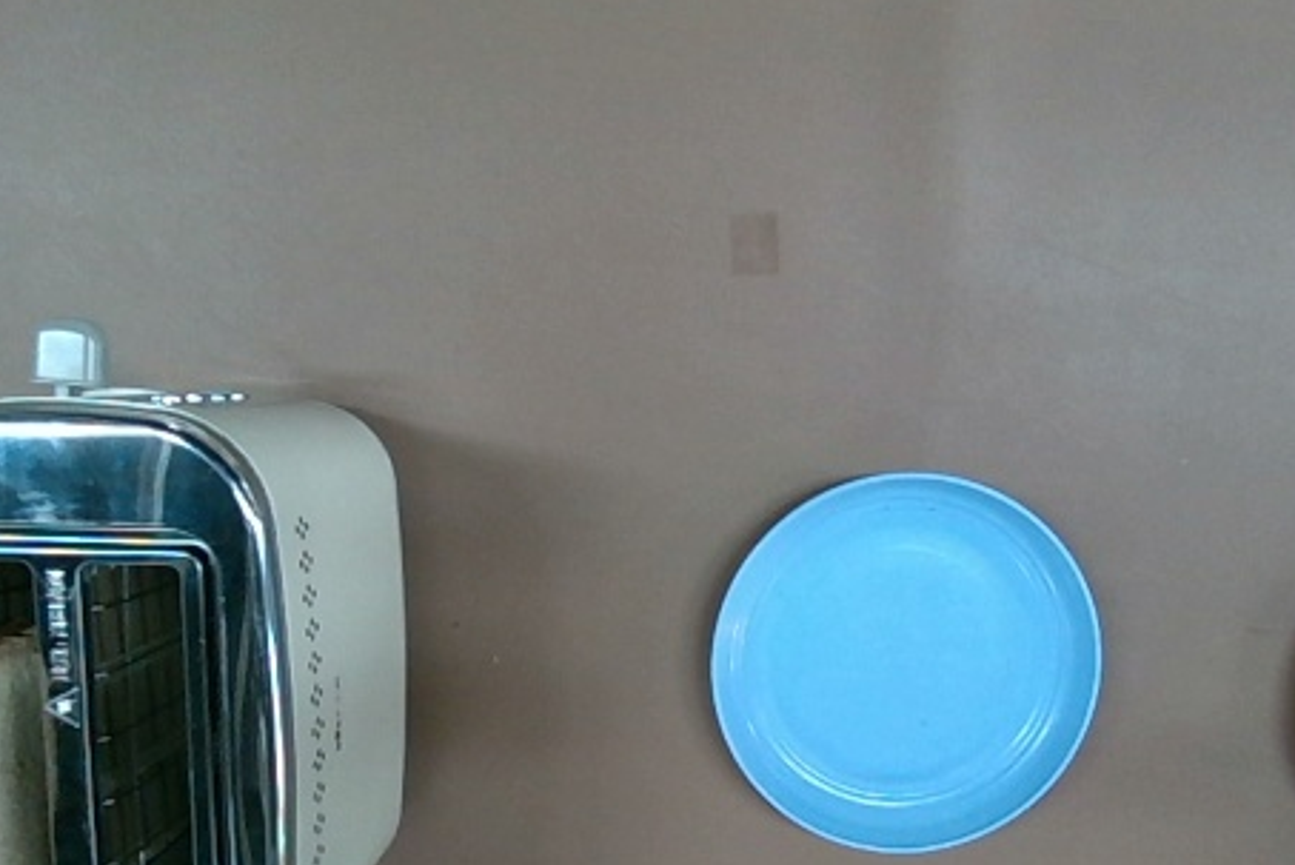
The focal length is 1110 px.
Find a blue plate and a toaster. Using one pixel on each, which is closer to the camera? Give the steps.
Blue plate: at (911, 646), depth ≈ 57.6 cm
Toaster: at (192, 546), depth ≈ 38.4 cm
Depths: 38.4 < 57.6
Closer: toaster
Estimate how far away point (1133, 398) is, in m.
0.567
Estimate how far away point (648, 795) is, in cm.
59.1
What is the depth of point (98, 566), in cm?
39.3
